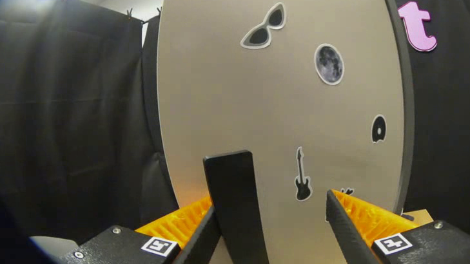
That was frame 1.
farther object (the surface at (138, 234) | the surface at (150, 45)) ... surface at (150, 45)
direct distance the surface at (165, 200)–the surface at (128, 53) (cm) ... 92.8
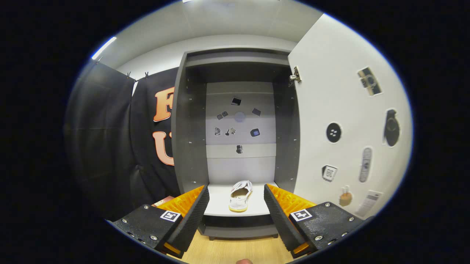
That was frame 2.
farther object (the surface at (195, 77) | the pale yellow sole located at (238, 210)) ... surface at (195, 77)
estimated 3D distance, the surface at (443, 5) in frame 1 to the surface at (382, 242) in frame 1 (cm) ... 104.2
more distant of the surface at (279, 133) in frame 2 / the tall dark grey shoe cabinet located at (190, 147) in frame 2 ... surface at (279, 133) in frame 2
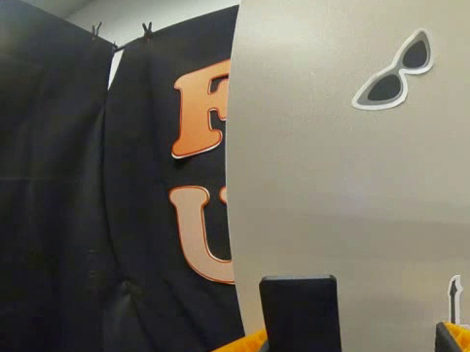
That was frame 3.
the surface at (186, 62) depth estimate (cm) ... 90.4
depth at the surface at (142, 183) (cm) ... 91.6
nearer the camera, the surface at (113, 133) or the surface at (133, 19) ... surface at (113, 133)
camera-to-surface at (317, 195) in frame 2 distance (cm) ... 18.6
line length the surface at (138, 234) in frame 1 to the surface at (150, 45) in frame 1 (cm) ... 121.8
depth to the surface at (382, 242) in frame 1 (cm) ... 6.3
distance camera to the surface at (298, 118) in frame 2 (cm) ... 30.6
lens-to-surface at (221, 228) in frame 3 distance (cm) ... 77.1
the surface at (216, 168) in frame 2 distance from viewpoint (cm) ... 56.1
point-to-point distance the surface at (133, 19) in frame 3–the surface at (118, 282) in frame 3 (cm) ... 110.6
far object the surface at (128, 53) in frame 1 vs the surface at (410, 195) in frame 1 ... surface at (128, 53) in frame 1
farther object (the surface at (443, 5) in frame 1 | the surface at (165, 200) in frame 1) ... surface at (165, 200) in frame 1
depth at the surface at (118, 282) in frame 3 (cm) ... 88.3
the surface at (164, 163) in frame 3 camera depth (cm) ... 88.2
